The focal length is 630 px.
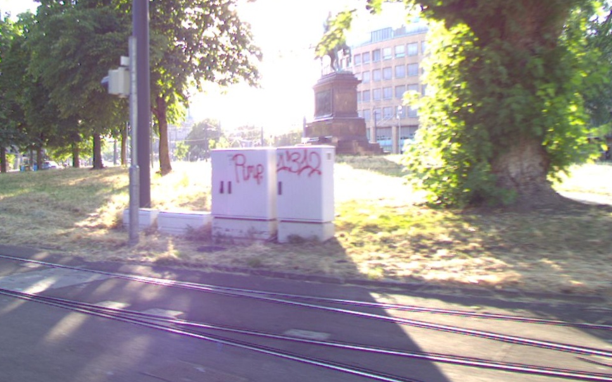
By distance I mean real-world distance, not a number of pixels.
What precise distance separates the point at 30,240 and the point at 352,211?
5579 millimetres

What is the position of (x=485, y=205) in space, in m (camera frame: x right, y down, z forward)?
(2.75, 0.21, 10.33)

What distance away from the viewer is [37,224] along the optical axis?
1214cm

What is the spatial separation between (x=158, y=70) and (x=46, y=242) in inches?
557

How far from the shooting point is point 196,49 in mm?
23443

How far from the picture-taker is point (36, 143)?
157 feet

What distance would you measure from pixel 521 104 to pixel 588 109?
5.35 ft

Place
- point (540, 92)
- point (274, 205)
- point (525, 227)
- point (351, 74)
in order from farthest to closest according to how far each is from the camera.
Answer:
1. point (351, 74)
2. point (540, 92)
3. point (274, 205)
4. point (525, 227)

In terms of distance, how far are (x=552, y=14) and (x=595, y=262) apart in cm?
424

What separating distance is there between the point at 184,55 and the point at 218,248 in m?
15.3

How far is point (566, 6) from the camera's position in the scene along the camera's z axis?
974cm

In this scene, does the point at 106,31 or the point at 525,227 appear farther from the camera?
the point at 106,31

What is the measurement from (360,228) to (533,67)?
3.43 m

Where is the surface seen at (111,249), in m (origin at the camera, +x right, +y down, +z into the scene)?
(-3.02, 0.89, 9.55)

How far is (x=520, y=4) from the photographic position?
32.1ft

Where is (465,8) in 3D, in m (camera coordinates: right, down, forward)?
(2.47, -2.78, 10.12)

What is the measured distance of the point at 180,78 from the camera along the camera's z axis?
2289 centimetres

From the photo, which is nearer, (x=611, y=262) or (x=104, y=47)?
(x=611, y=262)

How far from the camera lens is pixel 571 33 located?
405 inches

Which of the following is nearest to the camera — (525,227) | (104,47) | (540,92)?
(525,227)

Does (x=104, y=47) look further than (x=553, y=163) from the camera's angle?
Yes

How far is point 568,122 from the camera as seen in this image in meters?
10.0

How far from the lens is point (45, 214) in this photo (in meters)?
13.0
